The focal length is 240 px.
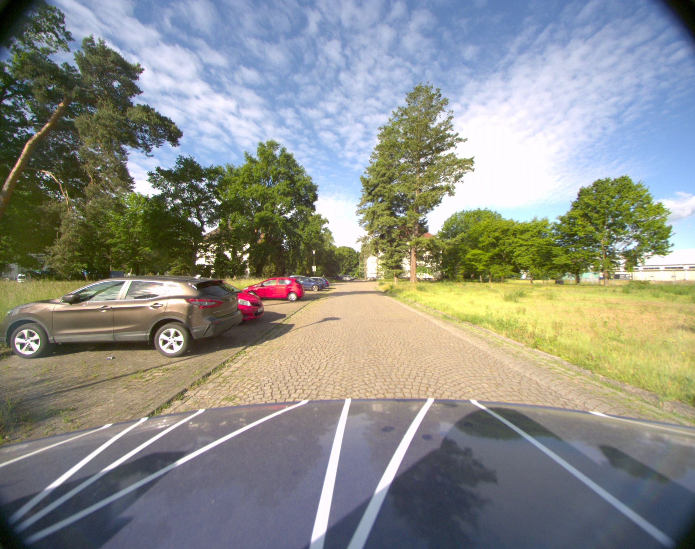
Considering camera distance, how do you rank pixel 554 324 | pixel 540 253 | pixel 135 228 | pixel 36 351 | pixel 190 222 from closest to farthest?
1. pixel 36 351
2. pixel 554 324
3. pixel 190 222
4. pixel 540 253
5. pixel 135 228

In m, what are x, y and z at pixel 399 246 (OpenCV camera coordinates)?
(7.68, -4.63, 36.90)

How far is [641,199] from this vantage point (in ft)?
75.3

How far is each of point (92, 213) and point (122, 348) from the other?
2344 centimetres

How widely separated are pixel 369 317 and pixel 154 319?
6635 mm

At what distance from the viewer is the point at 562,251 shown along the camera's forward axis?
28239 mm

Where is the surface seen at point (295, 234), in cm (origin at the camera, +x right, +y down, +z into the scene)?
(-949, -763, 4328)

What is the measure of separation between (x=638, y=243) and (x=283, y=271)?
198 ft

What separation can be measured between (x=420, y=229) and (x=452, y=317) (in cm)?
3001

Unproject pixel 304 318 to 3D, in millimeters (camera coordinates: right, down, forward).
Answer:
(-1818, 1681, 9991)

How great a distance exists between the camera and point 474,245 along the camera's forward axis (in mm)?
42505

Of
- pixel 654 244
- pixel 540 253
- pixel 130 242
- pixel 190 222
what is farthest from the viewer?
pixel 130 242

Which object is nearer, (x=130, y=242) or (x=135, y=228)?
(x=135, y=228)

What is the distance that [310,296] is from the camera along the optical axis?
2006 cm

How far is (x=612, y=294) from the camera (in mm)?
17706

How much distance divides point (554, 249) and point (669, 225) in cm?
824

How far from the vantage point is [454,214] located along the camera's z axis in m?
62.3

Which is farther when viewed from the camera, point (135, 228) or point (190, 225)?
point (135, 228)

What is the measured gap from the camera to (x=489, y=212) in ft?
188

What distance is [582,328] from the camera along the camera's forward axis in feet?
24.9

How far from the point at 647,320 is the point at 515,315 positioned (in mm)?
4047

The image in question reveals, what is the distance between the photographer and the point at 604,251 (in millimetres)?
25279

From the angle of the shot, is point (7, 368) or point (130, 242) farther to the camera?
point (130, 242)
